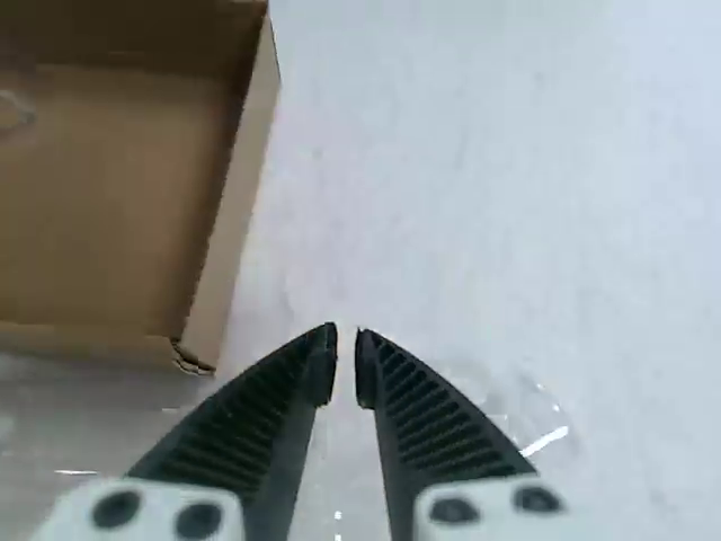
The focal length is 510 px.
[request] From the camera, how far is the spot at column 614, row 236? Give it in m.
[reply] around 0.237 m
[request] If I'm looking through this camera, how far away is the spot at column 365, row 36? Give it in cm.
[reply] around 28.4 cm
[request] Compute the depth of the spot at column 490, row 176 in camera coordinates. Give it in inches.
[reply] around 9.8 in
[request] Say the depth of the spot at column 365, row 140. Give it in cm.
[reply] around 25.7 cm
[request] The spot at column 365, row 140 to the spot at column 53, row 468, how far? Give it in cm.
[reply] around 19.5 cm
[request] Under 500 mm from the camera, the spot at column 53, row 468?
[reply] yes
